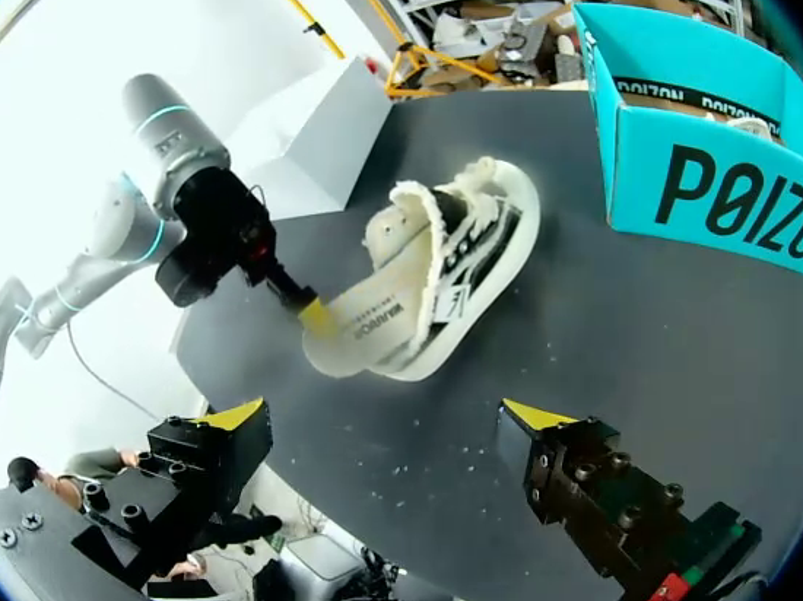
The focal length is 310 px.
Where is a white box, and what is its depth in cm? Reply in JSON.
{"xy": [301, 148], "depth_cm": 39.0}
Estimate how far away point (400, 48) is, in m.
1.591
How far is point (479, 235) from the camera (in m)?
0.256
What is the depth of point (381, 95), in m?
0.522
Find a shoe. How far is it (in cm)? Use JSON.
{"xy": [450, 244], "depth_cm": 23.8}
